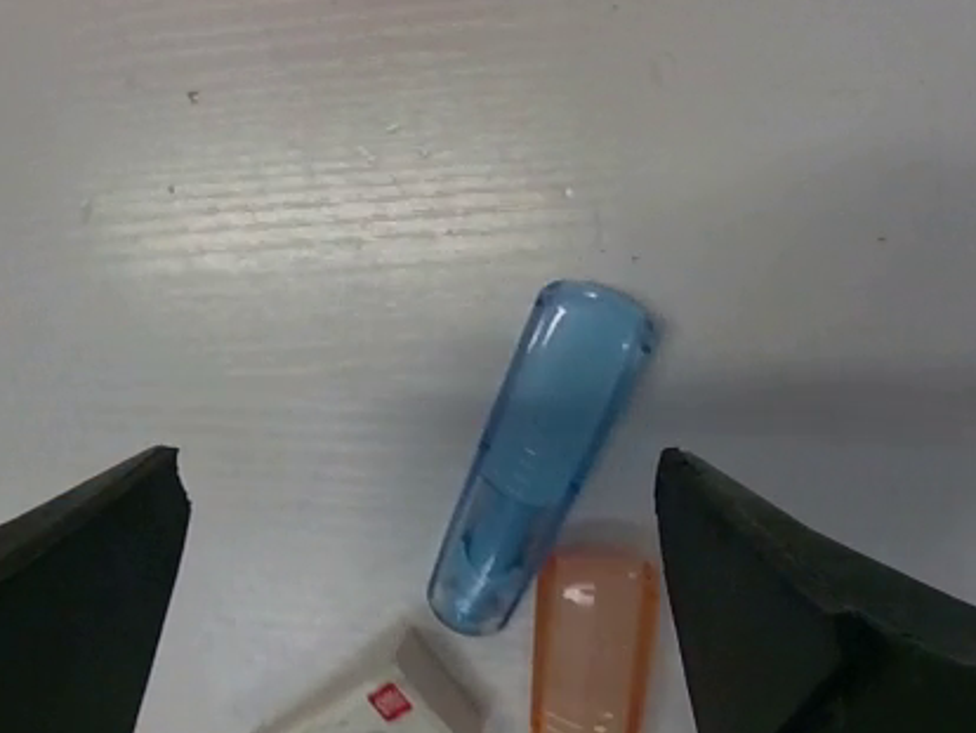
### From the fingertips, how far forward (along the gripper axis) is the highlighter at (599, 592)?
1 cm in the pointing direction.

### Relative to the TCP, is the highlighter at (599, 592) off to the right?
yes

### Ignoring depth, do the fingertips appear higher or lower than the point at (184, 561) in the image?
The fingertips are higher in the image.

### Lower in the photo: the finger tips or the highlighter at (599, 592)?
In the photo, the highlighter at (599, 592) appears lower than the finger tips.

